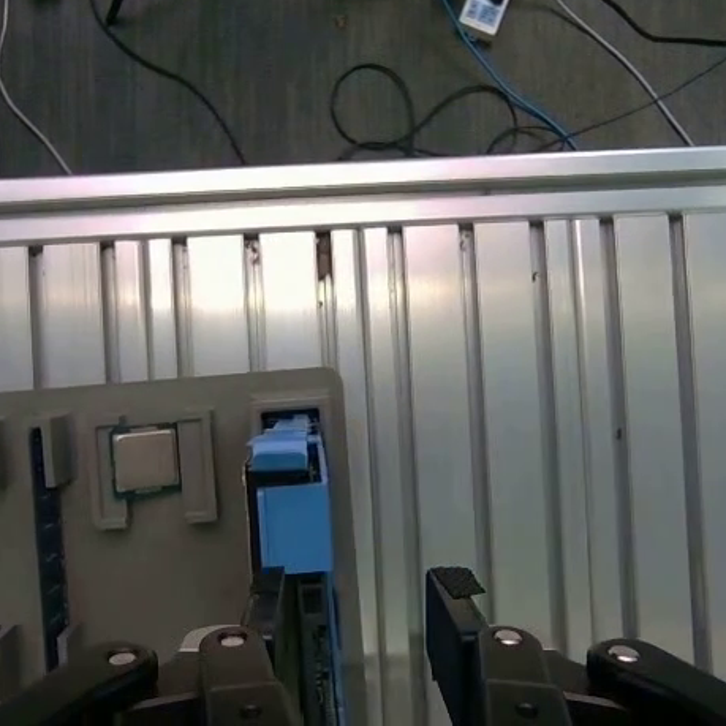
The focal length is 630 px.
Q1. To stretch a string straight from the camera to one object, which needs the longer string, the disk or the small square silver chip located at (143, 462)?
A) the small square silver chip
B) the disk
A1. A

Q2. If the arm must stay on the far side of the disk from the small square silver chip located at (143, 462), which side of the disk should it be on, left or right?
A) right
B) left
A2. A

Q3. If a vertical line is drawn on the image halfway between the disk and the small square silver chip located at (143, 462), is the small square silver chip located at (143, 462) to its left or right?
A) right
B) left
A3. B

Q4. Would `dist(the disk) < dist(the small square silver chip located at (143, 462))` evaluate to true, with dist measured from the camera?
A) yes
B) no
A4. A

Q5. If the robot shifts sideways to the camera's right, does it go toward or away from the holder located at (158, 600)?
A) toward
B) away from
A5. B

